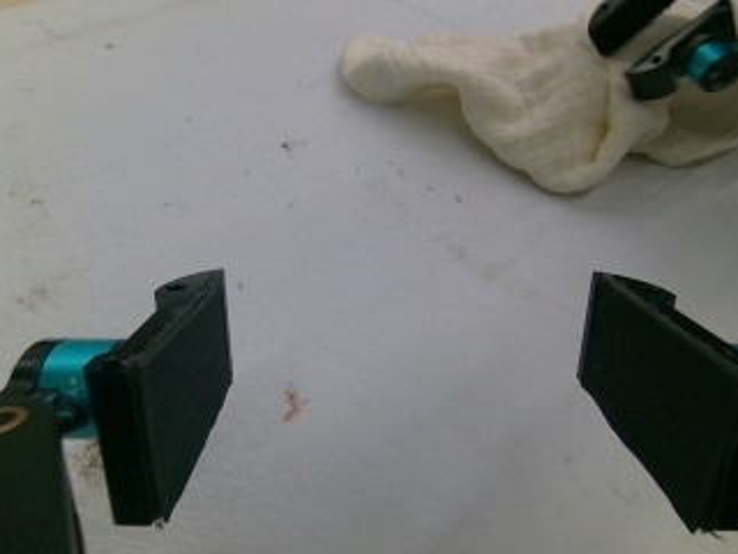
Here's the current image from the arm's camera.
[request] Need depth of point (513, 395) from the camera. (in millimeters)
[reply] Approximately 169 millimetres
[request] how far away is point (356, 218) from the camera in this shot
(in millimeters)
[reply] Approximately 219 millimetres
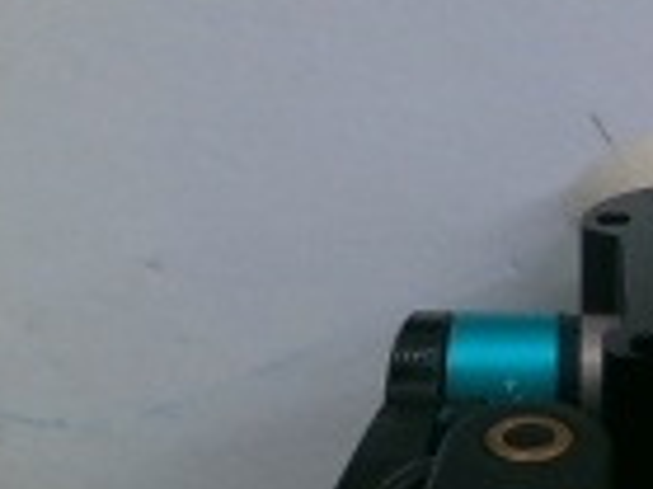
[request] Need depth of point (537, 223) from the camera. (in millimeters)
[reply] Approximately 130 millimetres
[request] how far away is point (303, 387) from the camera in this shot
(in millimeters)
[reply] Approximately 122 millimetres
